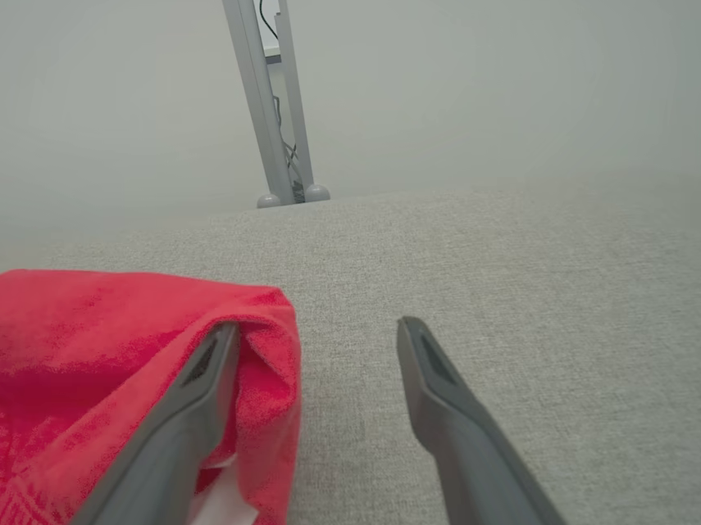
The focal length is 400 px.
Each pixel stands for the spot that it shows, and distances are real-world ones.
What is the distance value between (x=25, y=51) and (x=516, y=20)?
0.612 m

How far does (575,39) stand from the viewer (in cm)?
54.2

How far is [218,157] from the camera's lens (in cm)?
59.1

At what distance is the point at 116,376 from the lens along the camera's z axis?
11.9 cm

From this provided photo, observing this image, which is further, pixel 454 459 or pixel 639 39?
pixel 639 39

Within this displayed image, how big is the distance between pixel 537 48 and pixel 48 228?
2.502 ft

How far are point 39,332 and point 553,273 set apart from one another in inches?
9.60

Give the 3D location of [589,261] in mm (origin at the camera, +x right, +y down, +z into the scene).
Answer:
(135, 0, 243)

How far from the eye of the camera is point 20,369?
12.2 centimetres

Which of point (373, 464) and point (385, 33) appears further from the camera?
point (385, 33)

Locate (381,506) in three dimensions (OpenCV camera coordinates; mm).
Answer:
(11, 85, 136)

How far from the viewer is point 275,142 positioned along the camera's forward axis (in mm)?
594

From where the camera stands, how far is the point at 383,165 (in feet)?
2.059

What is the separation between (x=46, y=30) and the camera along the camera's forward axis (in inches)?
18.75

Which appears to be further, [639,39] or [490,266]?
[639,39]

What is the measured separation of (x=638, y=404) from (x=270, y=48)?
53.9 centimetres

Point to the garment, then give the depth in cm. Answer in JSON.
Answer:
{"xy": [34, 377], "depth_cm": 12.3}

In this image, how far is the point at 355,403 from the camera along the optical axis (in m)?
0.171
